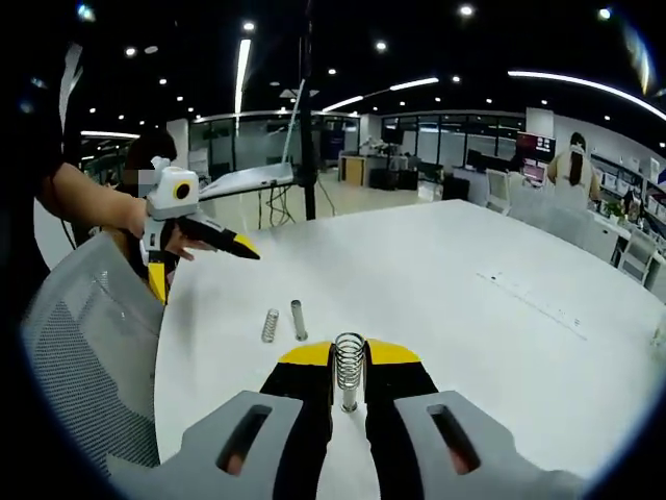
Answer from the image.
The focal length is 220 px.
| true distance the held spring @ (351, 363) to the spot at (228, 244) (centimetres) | 25 |
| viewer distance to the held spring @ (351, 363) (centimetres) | 11 |
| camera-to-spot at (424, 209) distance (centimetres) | 83 |
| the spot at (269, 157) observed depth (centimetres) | 512 |
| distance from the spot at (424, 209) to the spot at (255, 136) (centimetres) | 540 |
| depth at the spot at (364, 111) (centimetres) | 537 |
